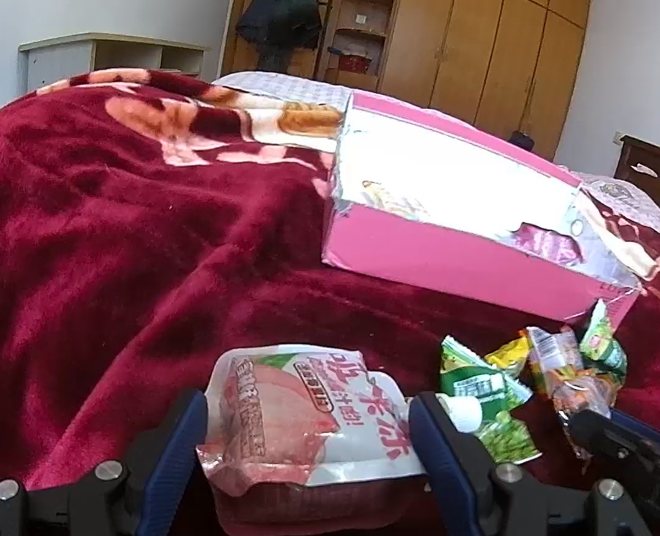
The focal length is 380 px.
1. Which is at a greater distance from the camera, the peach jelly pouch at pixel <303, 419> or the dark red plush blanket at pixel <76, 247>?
the dark red plush blanket
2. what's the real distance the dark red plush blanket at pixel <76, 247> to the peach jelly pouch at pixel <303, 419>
16.6 cm
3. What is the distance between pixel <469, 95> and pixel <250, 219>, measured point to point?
297.8 cm
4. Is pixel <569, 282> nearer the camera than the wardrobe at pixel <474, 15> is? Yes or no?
yes
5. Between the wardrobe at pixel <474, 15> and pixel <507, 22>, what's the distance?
28.4 cm
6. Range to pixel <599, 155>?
211.6 cm
